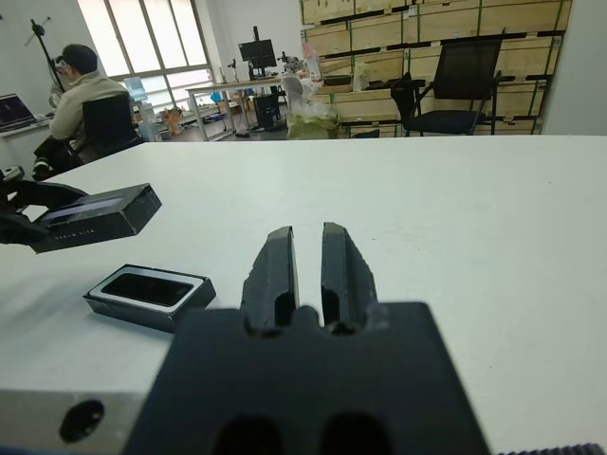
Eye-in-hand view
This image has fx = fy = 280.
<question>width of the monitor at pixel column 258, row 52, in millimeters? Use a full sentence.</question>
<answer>The width across the monitor at pixel column 258, row 52 works out to 407mm.</answer>
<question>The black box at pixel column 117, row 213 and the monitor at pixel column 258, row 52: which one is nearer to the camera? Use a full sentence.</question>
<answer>Of the black box at pixel column 117, row 213 and the monitor at pixel column 258, row 52, the camera is closer to the black box.</answer>
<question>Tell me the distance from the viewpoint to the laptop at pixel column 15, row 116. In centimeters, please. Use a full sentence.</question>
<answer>Measured from the camera, the laptop at pixel column 15, row 116 is 211.2cm away.</answer>
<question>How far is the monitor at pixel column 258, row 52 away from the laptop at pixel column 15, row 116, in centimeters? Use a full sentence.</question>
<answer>The estimated distance from the laptop at pixel column 15, row 116 to the monitor at pixel column 258, row 52 is 258.8cm.</answer>
